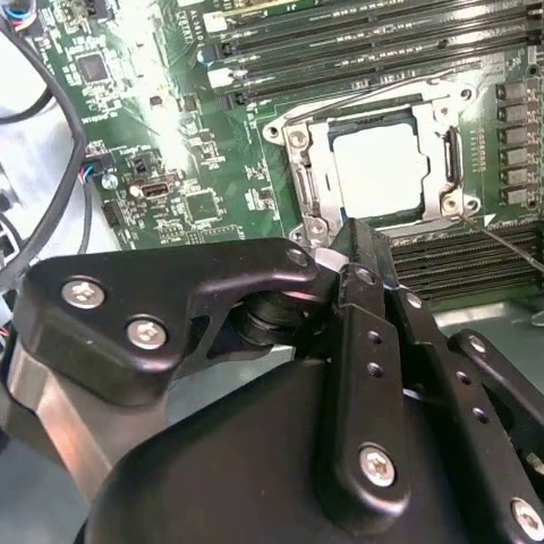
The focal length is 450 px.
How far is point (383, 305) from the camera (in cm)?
12.1
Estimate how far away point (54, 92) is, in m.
0.203
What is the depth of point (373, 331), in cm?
9.9
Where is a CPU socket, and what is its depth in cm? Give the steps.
Position in the image: (374, 158)
Endpoints: (366, 94), (389, 234)
Size in pixels = √((389 - 366)² + (234 - 94)²) = 142 px
Real size ≈ 7.3 cm
Depth = focal length × real size / size in pixels = 450 × 7.3 / 142 = 23.1 cm
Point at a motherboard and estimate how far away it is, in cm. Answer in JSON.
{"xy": [244, 119], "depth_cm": 21.8}
